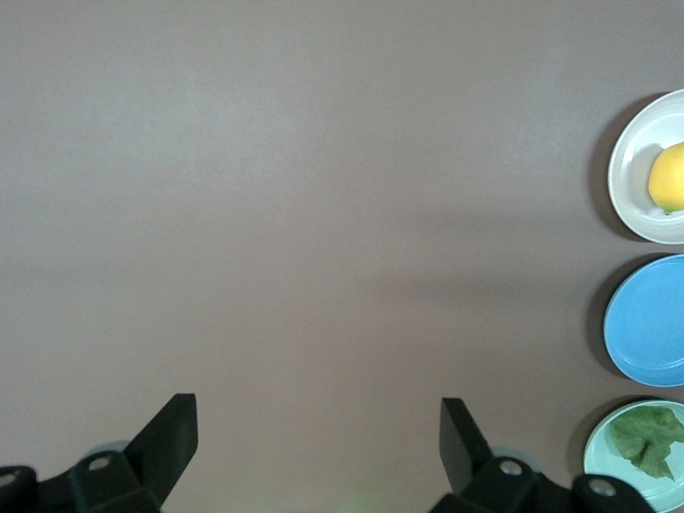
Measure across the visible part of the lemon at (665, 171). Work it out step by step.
Actual size ≈ 8.1 cm
Edge pixels: (665, 149), (665, 212)
Apparent size = 212 − 149 = 63 px
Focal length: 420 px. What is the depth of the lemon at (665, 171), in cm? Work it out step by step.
Distance = focal length × actual size ÷ apparent size = 420 × 8.1 ÷ 63 = 54.0 cm
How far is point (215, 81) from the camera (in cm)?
53.3
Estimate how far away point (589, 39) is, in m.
0.522
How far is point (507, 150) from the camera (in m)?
0.552
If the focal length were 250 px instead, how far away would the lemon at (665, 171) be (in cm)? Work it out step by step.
Distance = focal length × actual size ÷ apparent size = 250 × 8.1 ÷ 63 = 32.1 cm
